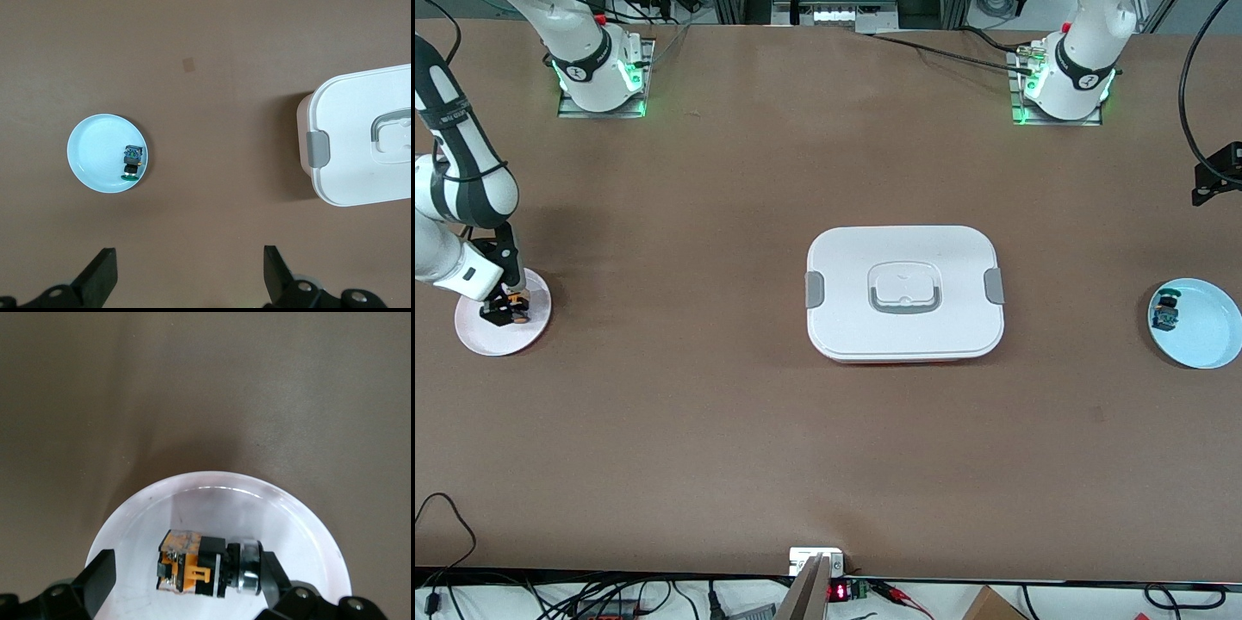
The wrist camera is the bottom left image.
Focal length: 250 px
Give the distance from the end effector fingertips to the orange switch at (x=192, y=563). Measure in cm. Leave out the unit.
1.4
